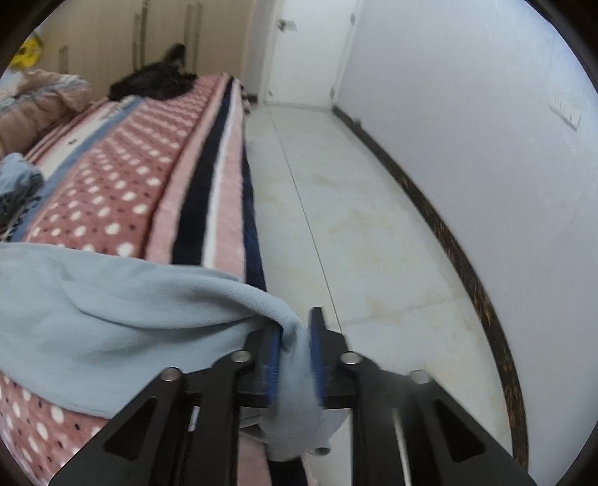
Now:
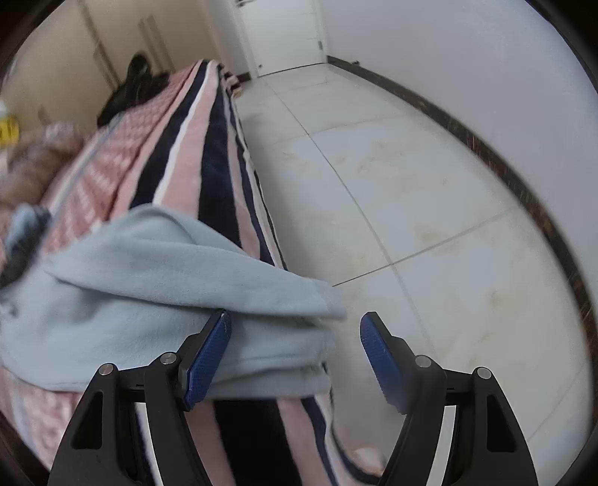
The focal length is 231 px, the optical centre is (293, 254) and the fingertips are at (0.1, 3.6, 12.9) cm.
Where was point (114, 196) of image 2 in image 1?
[148, 224]
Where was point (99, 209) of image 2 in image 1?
[127, 229]
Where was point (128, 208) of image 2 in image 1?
[170, 252]
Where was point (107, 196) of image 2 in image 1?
[135, 216]
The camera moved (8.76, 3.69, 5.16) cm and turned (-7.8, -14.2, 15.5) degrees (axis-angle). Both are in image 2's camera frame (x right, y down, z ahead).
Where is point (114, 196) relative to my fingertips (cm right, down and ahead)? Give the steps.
In image 1: (148, 224)
Lens distortion: too large to triangulate
Depth ≈ 19.1 cm
Right of the camera ≈ -19.8 cm
Down from the camera ≈ -6.4 cm
From the fingertips = (right, down, depth) - fingertips = (-19.8, -6.4, 19.1) - (0.1, 3.6, 12.9) = (-19.9, -10.0, 6.2) cm
Between the fingers? no
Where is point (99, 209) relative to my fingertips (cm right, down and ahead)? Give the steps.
In image 1: (127, 229)
Lens distortion: too large to triangulate
Depth ≈ 19.1 cm
Right of the camera ≈ -22.4 cm
Down from the camera ≈ -5.2 cm
From the fingertips = (right, down, depth) - fingertips = (-22.4, -5.2, 19.1) - (0.1, 3.6, 12.9) = (-22.5, -8.8, 6.2) cm
Between the fingers? no
